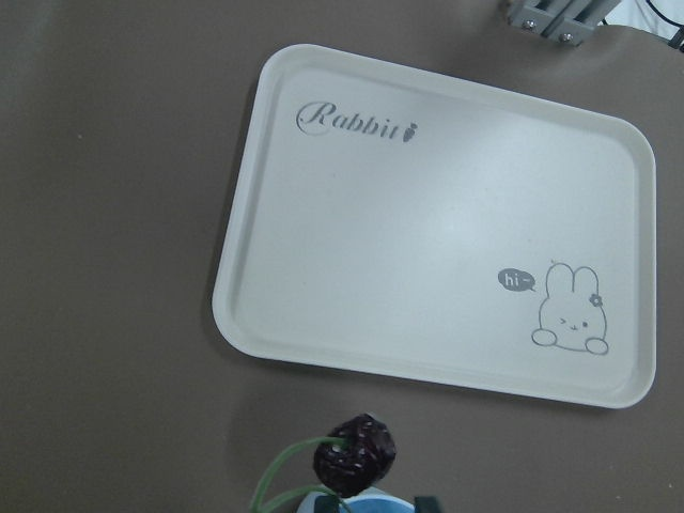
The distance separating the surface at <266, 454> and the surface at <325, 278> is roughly 4.5 inches.
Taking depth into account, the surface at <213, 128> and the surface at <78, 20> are 4.6 inches apart.
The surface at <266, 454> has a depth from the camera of 11.8 inches.
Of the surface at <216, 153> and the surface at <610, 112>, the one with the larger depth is the surface at <610, 112>.
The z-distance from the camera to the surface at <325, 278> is 12.9 inches.
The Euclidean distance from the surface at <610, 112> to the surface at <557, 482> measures 11.2 inches.
